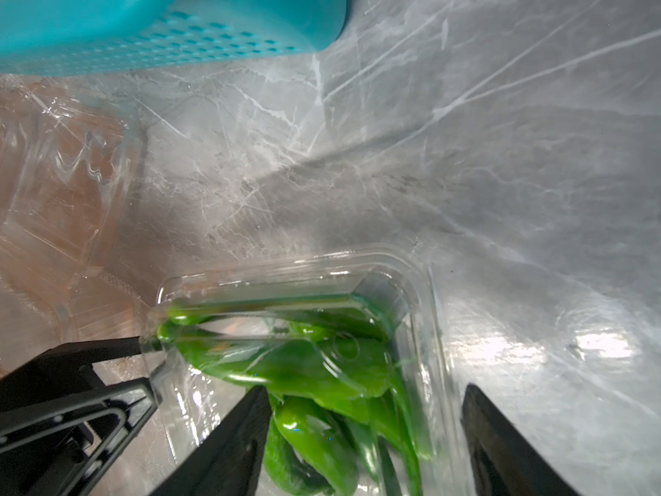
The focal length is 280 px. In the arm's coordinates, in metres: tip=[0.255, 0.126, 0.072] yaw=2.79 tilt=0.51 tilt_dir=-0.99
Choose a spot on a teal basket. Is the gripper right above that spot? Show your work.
Teal basket: at (296, 26)
Where the gripper would land: (413, 324)
Offset right in the image ≈ -0.039 m
Offset up in the image ≈ 0.125 m
Image right, in the arm's axes = (cos(yaw), sin(yaw)) = (cos(2.79), sin(2.79)) = (-0.939, 0.344)
Image up, in the arm's axes = (-sin(yaw), cos(yaw)) = (-0.344, -0.939)
Move = offset right × image right + offset up × image up = -0.039 × (-0.939, 0.344) + 0.125 × (-0.344, -0.939) = (-0.006, -0.131) m
New position = tip + move = (0.255, 0.126) + (-0.006, -0.131) = (0.249, -0.005) m
Distance to move = √((-0.006)² + (-0.131)²) = 0.131 m
Lined up (within 0.02 m)? 0.131 ≥ 0.02, so no
